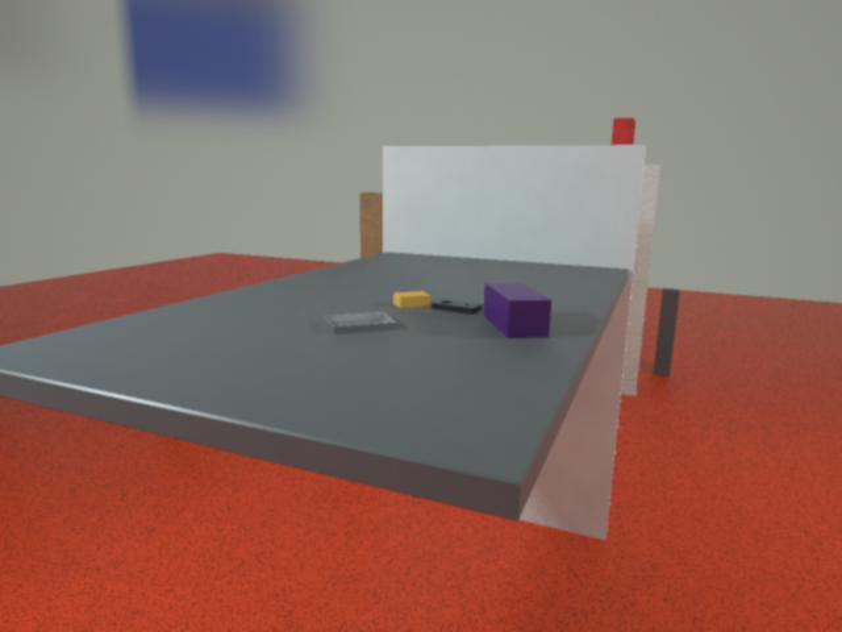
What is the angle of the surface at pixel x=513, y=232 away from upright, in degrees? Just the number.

0

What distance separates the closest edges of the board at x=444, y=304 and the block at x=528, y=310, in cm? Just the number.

1.6

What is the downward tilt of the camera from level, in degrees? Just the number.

13

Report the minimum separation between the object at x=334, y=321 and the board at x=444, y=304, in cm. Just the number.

9.7

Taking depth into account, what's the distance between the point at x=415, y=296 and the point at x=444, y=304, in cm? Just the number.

4.9

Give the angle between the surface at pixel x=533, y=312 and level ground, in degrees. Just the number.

90

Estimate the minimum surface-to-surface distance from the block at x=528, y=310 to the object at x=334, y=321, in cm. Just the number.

13.3

